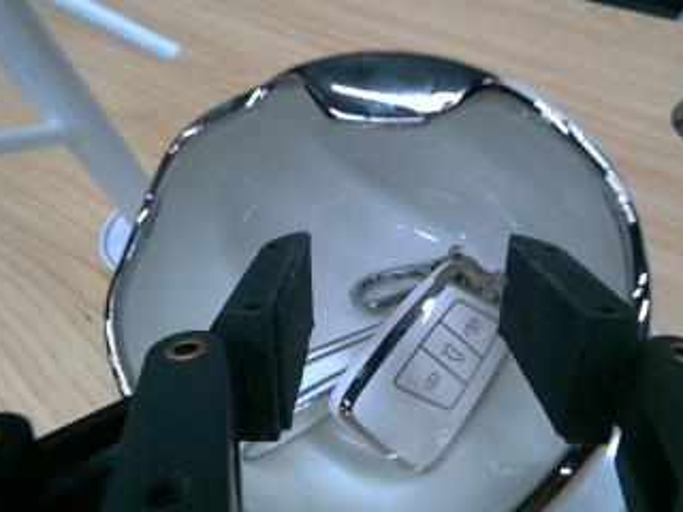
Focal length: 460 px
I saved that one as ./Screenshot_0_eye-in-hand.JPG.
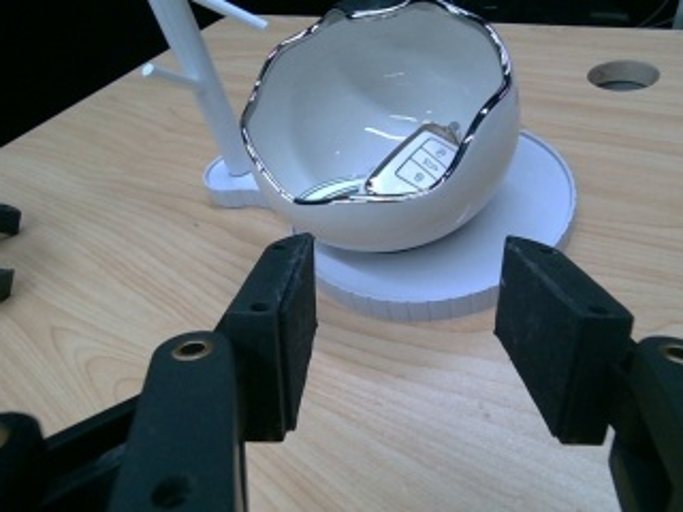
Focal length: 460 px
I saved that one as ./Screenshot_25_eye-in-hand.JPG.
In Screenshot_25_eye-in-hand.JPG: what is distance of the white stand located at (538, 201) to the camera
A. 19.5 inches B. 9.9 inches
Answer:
B
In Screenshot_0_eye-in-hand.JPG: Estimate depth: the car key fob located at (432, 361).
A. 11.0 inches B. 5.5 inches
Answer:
B
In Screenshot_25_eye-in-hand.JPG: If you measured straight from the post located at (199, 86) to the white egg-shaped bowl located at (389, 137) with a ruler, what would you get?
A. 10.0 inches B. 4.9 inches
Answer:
B
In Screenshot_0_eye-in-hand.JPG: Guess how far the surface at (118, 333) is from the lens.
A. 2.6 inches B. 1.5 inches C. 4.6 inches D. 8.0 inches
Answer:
C
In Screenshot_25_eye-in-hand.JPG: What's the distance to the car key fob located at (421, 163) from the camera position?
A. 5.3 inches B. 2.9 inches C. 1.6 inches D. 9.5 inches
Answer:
D
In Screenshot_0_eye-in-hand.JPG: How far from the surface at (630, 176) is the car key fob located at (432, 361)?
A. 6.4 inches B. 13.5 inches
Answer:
A
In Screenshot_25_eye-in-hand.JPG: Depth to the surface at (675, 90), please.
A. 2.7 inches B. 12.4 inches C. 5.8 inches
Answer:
B
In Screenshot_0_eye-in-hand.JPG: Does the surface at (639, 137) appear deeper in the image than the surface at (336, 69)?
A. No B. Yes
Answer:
B
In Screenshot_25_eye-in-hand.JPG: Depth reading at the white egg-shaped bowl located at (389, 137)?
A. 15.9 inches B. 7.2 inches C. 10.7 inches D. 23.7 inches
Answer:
C
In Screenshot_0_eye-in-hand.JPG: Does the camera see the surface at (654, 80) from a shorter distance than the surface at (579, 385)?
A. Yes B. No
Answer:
B
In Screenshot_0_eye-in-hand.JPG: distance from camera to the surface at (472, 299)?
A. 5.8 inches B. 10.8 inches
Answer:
A
